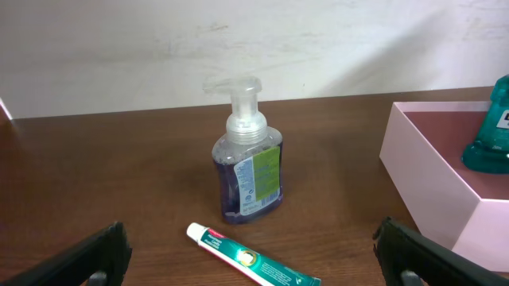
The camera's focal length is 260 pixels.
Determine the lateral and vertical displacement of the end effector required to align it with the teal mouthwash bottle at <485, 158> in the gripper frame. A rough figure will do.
Right: 29 cm; down: 9 cm.
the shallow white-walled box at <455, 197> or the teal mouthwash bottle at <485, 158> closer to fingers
The shallow white-walled box.
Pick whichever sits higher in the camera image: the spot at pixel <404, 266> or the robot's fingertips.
The robot's fingertips.
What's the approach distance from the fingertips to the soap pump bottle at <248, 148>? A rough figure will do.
About 16 cm.
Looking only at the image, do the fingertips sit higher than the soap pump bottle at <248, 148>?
No.
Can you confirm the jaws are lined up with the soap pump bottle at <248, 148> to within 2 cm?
No.
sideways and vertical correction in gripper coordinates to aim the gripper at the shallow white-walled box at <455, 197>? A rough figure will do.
Right: 17 cm; down: 6 cm.
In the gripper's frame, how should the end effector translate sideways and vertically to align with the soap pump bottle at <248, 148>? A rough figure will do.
Left: 1 cm; down: 4 cm.
